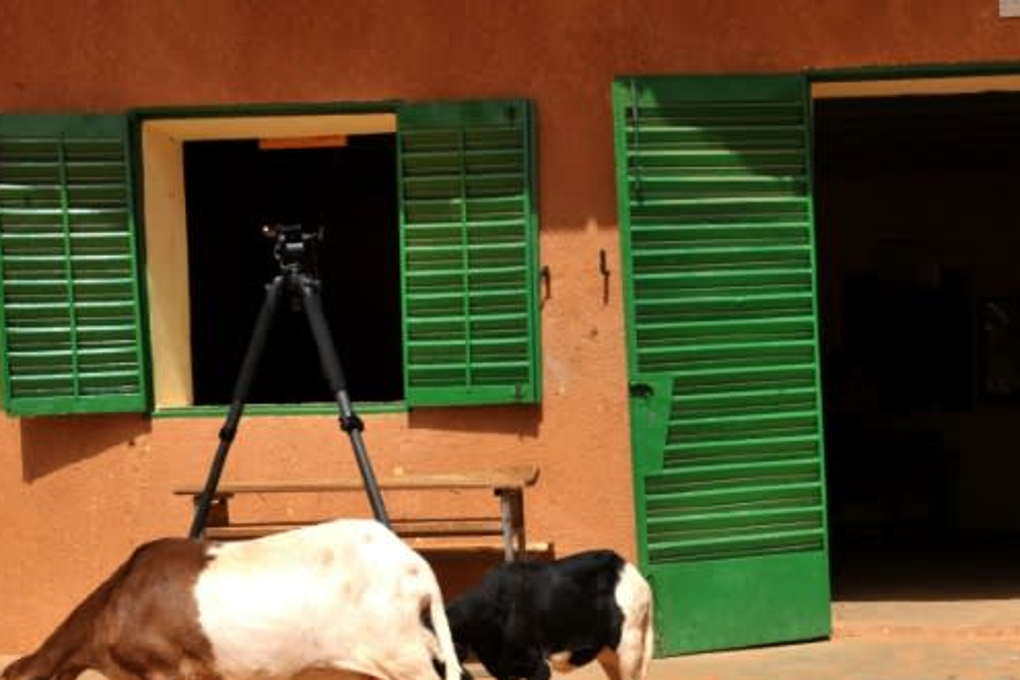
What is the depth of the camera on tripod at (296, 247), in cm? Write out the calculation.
Opposite edges: (261, 230), (323, 230)
Real size ≈ 23.6 cm
Size in pixels = 323 − 261 = 62 px
Focal length ≈ 1900 px
Distance from the camera = focal length × real size / size in pixels = 1900 × 23.6 / 62 = 723.2 cm
